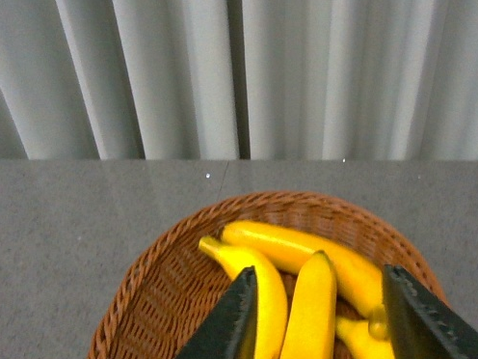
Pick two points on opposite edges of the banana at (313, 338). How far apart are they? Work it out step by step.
True size ≈ 3.6 cm
Opposite edges: (287, 332), (333, 343)
Size in pixels = √((333 - 287)² + (343 - 332)²) = 47 px
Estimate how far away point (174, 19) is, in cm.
54.3
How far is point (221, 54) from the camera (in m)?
0.541
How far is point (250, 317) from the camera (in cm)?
8.0
